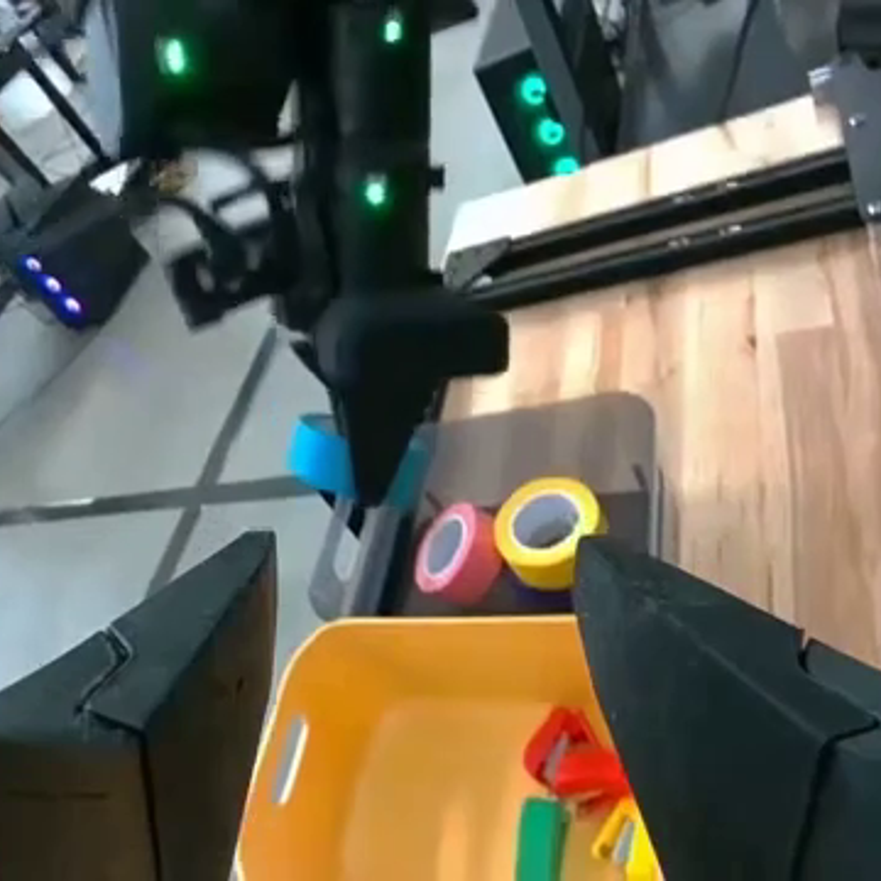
Q: If things can only be pushed leftward in the camera's view, which of the blue tape roll at 319,451 or the yellow roll at 546,515 should be pushed to widen the gap between them?
A: The blue tape roll
Q: Fill the blank with right or left so the sentence is correct for the camera view: 'The gripper is not to the ___ of the pink tape roll at 456,561.'
A: Right
Q: To stack the yellow roll at 546,515 on top of the blue tape roll at 319,451, which way across the picture must the yellow roll at 546,515 be moved, right or left?
A: Left
